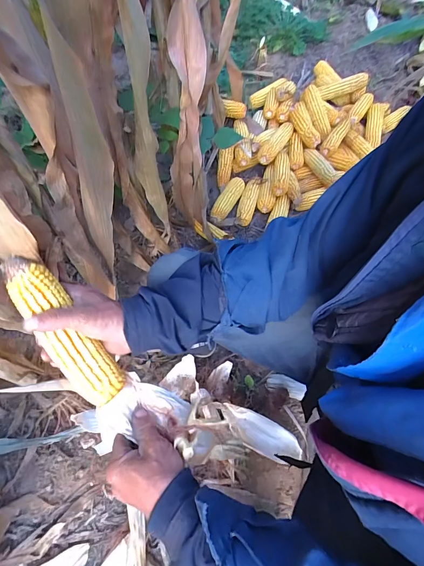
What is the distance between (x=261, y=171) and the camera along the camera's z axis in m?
1.23

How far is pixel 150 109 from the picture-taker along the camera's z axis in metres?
0.82

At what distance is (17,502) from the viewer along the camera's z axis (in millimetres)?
739

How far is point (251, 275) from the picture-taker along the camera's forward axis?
38.9 cm

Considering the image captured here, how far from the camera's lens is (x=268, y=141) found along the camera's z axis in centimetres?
119.4

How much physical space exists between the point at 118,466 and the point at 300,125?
1.26 m

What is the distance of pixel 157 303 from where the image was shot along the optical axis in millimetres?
382

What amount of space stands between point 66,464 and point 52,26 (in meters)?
0.84

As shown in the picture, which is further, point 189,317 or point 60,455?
point 60,455

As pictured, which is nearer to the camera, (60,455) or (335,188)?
(335,188)

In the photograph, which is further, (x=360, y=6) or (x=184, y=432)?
(x=360, y=6)

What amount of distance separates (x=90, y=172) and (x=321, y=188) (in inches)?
33.60

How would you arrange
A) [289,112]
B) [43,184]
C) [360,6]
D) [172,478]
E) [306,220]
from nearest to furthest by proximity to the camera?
[172,478]
[306,220]
[43,184]
[289,112]
[360,6]

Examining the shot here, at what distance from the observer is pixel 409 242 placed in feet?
0.72

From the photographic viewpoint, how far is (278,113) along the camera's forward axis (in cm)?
128.6

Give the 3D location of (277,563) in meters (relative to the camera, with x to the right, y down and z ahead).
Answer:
(0.057, 0.243, 0.283)

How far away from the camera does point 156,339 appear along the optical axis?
0.39 m

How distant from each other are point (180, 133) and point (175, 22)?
214 mm

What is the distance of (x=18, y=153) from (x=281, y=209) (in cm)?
83.6

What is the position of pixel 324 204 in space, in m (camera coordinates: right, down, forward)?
(0.123, -0.086, 0.359)

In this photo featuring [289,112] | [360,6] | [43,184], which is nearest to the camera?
[43,184]

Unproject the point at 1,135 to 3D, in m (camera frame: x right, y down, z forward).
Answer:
(-0.272, -0.190, 0.421)

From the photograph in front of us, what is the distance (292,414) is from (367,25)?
2.06m
